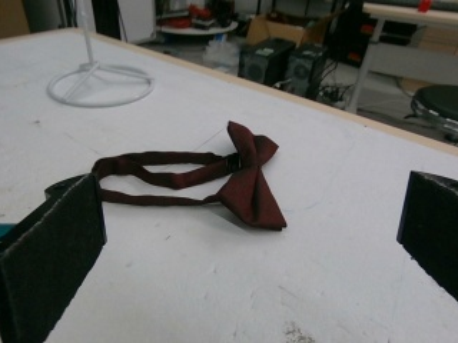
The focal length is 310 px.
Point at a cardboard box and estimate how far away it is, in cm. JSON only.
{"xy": [266, 29], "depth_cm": 252.1}
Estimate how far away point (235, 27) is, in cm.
314.9
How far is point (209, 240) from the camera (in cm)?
22.5
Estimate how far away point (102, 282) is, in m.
0.193
